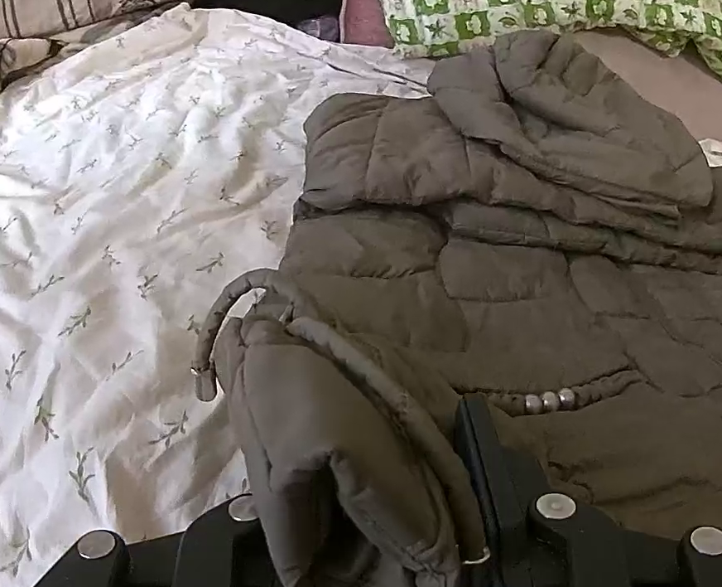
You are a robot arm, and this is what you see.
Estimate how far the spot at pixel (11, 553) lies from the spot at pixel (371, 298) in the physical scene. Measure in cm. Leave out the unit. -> 23.2
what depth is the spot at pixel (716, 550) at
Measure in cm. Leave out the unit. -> 5.8
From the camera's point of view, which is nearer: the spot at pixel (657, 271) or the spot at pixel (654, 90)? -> spot at pixel (657, 271)
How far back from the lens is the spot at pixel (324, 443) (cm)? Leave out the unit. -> 7.7
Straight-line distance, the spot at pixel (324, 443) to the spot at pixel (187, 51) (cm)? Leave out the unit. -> 68.5
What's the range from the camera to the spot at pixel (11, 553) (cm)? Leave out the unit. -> 16.8
